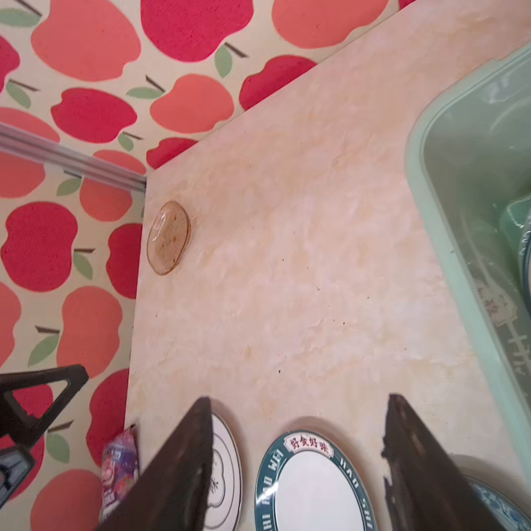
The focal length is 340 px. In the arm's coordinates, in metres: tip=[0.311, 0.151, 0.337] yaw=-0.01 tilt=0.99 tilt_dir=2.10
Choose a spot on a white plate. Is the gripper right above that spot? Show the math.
White plate: at (310, 495)
Spot straight below the gripper: (500, 374)
Error right in the picture ~ -0.231 m
Error up in the picture ~ -0.138 m
Picture right, in the arm's axes = (cos(yaw), sin(yaw)) = (cos(-0.01), sin(-0.01)) = (1.000, -0.010)
Picture up, in the arm's axes = (-sin(yaw), cos(yaw)) = (0.010, 1.000)
Move = error right * picture right + error up * picture up = -0.231 * (1.000, -0.010) + (-0.138) * (0.010, 1.000) = (-0.232, -0.136) m
Target = tip + move = (0.311, 0.151) + (-0.232, -0.136) = (0.079, 0.015) m
Distance to move = sqrt((-0.232)**2 + (-0.136)**2) = 0.269 m
Lined up (within 0.02 m)? 0.269 >= 0.02, so no
